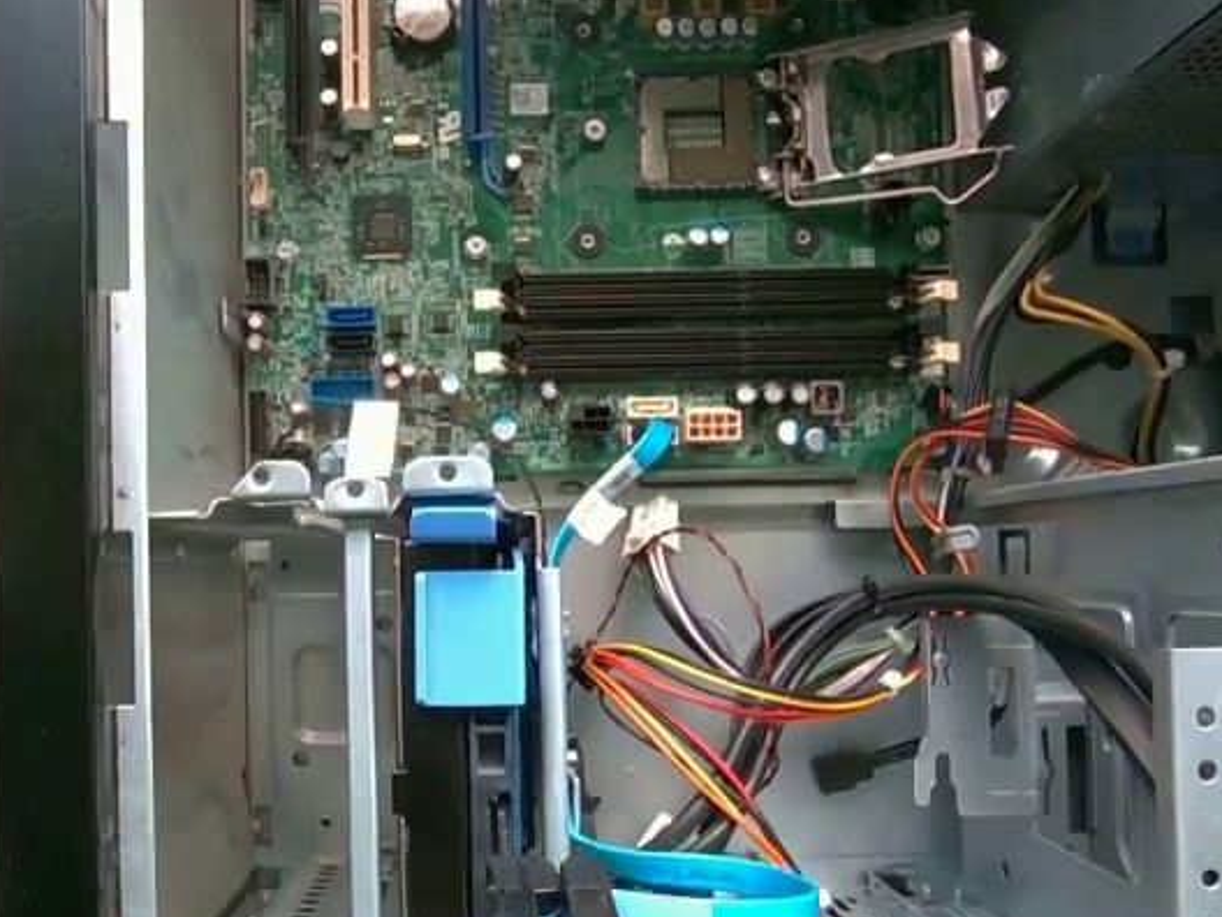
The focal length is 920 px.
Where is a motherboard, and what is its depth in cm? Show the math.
Pixel: (524, 225)
Edges: (244, 229), (945, 229)
Size in pixels = 945 − 244 = 701 px
Real size ≈ 24.3 cm
Depth = focal length × real size ÷ size in pixels = 920 × 24.3 ÷ 701 = 31.9 cm
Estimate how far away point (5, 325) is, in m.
0.16
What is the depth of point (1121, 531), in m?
0.23
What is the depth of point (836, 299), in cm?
31.0
